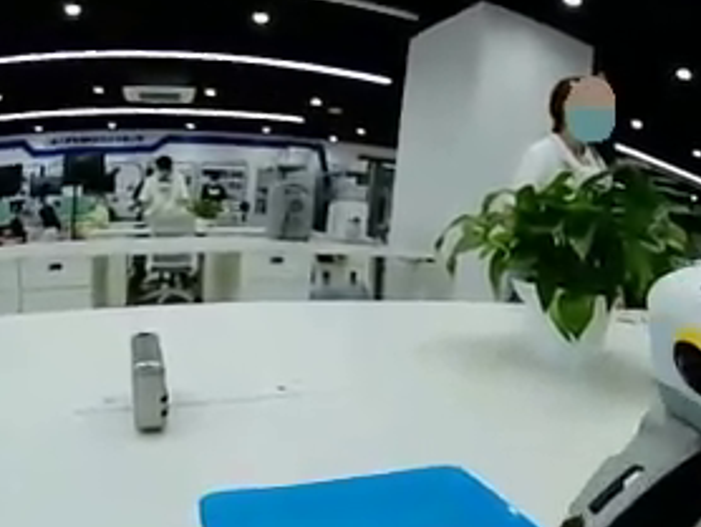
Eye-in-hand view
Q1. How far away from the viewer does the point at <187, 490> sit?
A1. About 14.2 inches.

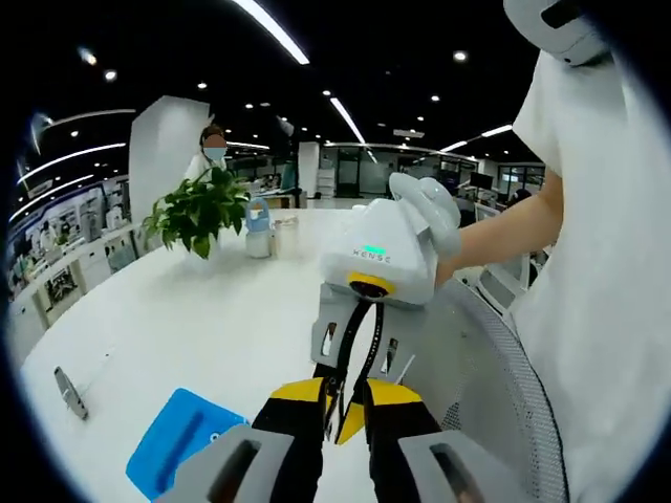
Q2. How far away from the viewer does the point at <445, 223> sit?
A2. About 4.1 inches.

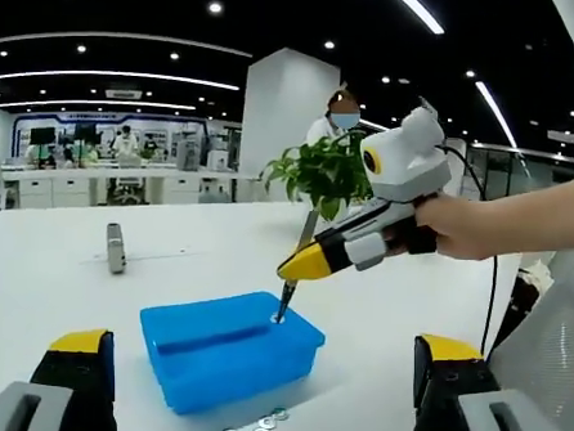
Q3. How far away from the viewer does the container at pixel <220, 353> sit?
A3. About 11.0 inches.

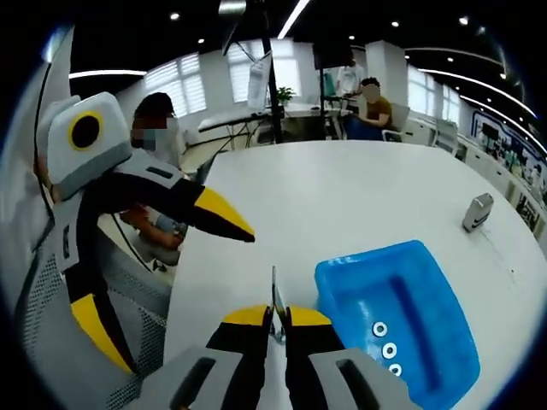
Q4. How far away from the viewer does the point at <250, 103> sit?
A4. About 28.1 inches.

